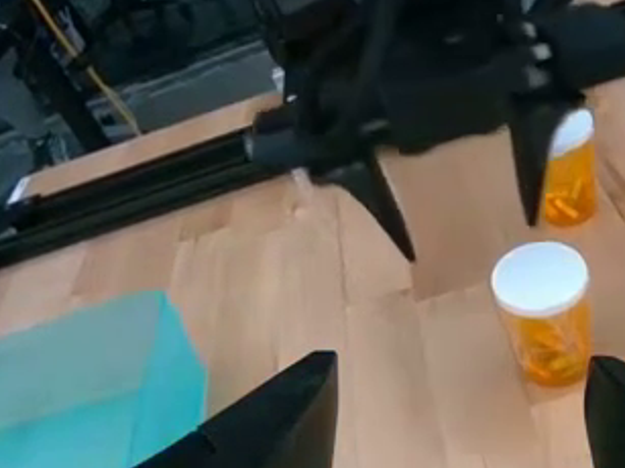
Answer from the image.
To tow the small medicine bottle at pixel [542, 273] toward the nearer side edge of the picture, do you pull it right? yes
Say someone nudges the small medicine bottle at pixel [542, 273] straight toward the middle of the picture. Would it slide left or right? left
